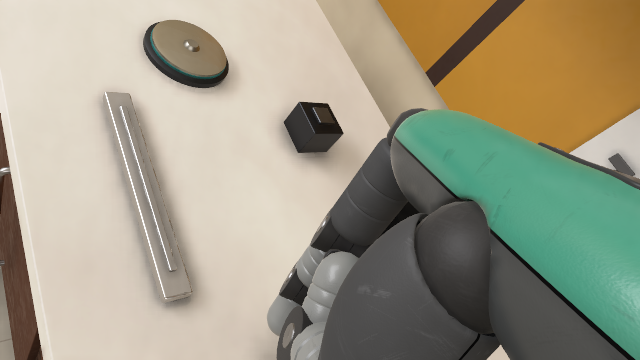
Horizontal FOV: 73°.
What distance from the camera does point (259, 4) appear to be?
82.8 centimetres

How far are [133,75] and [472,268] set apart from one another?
56.4 cm

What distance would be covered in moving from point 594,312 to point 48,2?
66.5 cm

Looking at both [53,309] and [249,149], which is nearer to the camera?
[53,309]

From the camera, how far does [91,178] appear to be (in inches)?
17.74

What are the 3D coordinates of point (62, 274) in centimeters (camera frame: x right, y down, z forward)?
(-23.0, 8.4, 38.6)

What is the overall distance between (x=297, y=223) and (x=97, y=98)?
0.938ft

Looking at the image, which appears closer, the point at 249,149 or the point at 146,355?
the point at 146,355

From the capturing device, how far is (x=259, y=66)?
718 mm

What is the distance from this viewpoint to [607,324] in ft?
0.210

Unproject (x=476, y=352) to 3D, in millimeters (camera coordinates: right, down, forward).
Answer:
(34, 38, 94)

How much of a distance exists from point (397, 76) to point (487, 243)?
1.268 metres

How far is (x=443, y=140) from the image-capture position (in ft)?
0.400

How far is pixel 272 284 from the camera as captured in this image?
50.0cm

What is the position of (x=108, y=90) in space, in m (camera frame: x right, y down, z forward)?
(-0.257, -0.109, 0.524)

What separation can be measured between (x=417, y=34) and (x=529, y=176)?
115.7 centimetres

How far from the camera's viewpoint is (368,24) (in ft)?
4.491

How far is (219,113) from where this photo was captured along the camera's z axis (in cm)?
60.6

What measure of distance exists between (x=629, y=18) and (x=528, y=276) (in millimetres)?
968

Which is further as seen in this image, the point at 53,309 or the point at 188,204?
the point at 188,204

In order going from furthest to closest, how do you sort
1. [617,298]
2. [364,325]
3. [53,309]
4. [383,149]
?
[53,309] > [383,149] > [364,325] > [617,298]

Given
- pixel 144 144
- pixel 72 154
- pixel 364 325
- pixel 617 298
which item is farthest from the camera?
pixel 144 144

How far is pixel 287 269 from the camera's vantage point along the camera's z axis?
0.523 meters
